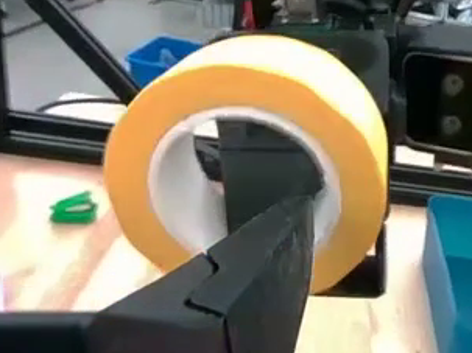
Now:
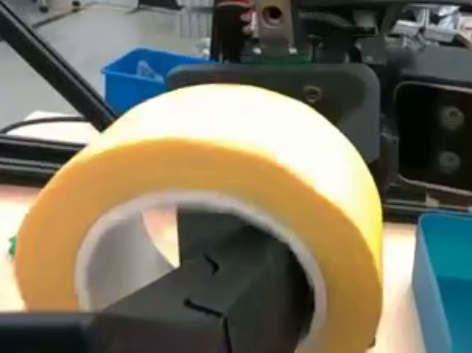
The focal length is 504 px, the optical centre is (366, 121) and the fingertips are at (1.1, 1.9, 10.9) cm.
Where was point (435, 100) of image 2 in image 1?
[439, 69]
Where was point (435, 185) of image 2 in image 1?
[439, 147]
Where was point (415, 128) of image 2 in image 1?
[421, 95]
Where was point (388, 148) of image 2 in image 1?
[397, 110]
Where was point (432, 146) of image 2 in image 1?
[436, 112]
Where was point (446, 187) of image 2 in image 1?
[449, 148]
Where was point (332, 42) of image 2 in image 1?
[349, 18]
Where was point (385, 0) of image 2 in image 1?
out of view
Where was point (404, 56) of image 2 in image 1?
[412, 31]
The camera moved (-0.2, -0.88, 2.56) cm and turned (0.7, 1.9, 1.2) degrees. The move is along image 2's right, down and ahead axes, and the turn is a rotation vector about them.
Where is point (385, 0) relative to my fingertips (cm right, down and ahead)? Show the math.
Same point in image 1: out of view, so can't triangulate
Estimated depth ≈ 15.1 cm
Right of the camera = (x − centre x) × depth ÷ focal length = (385 − 366) × 15.1 ÷ 504 = 0.6 cm
Down from the camera = (y − centre y) × depth ÷ focal length = (0 − 121) × 15.1 ÷ 504 = -3.6 cm
From the fingertips = (right, down, depth) − fingertips = (0.6, -3.6, 15.1) − (1.1, 1.9, 10.9) = (-0.5, -5.5, 4.2) cm
If I closed now, would that point be between the fingertips? no
